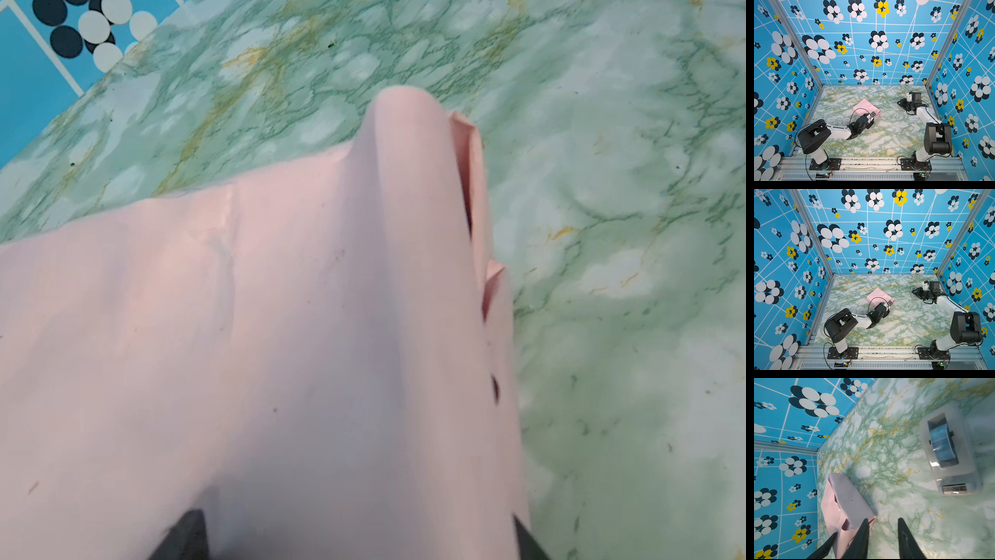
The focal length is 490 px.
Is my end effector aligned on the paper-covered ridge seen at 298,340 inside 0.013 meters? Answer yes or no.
no

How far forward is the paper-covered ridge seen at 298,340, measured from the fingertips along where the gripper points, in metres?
0.026 meters

